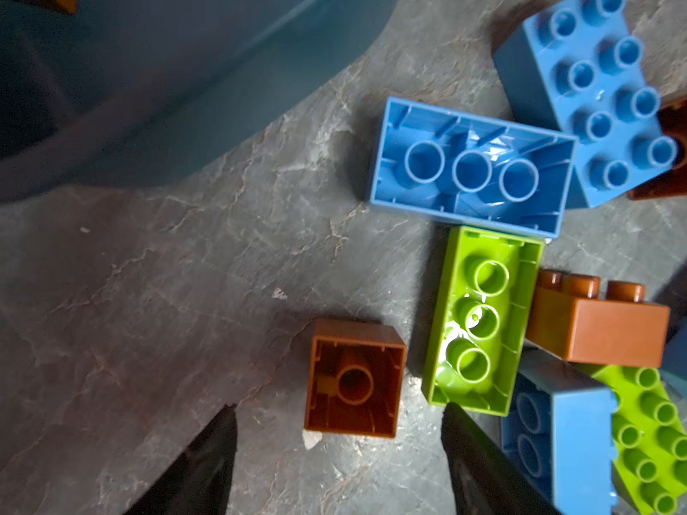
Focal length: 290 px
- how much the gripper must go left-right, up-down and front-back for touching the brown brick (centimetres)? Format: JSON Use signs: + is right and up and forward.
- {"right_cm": 0.7, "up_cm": 0.3, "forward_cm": 1.4}
